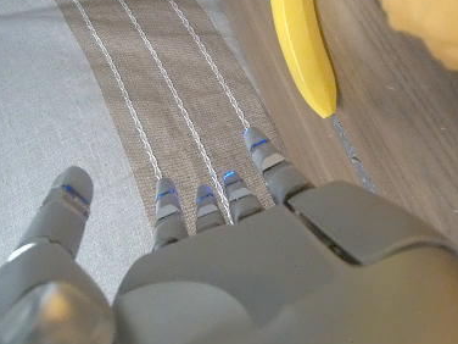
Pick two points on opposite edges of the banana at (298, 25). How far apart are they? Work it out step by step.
Real size ≈ 3.7 cm
Opposite edges: (275, 28), (318, 23)
Size in the image = √((318 - 275)² + (28 - 23)²) = 43 px
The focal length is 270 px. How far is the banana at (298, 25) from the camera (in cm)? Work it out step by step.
Depth = focal length × real size / size in the image = 270 × 3.7 / 43 = 23.2 cm
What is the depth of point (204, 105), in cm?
60.8
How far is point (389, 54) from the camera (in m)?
0.175
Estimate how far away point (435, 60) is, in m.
0.144
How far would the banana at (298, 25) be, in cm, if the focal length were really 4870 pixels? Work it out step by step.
Depth = focal length × real size / size in the image = 4870 × 3.7 / 43 = 419.0 cm
